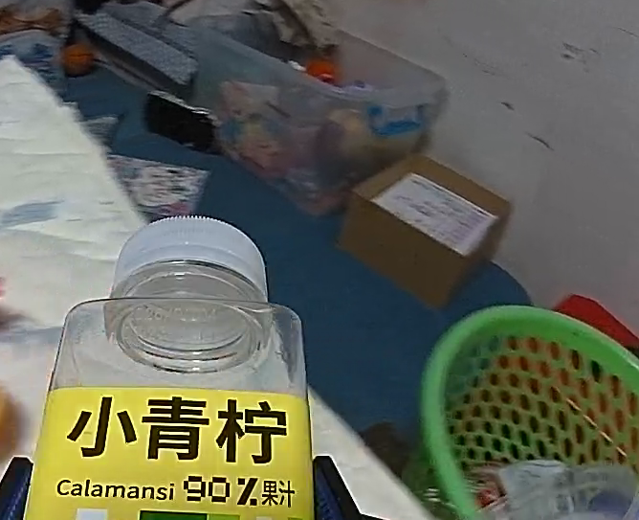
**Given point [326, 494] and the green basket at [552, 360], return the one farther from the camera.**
the green basket at [552, 360]

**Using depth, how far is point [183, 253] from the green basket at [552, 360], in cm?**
roughly 43.5 centimetres

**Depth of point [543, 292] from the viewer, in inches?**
roughly 40.4 inches

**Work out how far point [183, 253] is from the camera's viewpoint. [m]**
roughly 0.135 metres

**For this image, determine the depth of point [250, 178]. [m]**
roughly 1.077 metres

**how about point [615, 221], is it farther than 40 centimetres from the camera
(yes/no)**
yes

